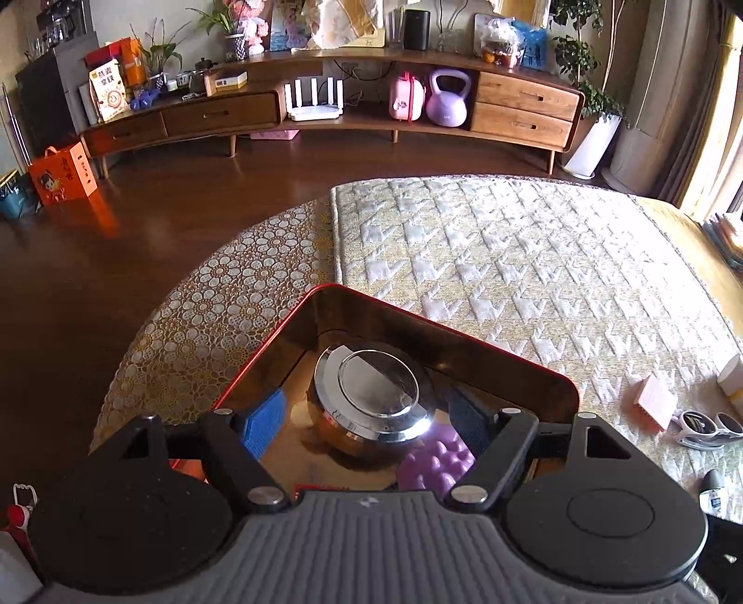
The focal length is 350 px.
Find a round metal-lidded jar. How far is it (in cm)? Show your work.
Pixel: (370, 397)
Edges: (310, 409), (431, 385)
Span in pixels = √((431 − 310)² + (409 − 385)²) = 123 px
True span ≈ 7.1 cm
Distance = focal length × true span / span in pixels = 350 × 7.1 / 123 = 20.2 cm
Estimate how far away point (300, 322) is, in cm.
22.2
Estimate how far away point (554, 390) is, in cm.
18.8
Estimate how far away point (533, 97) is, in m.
1.18
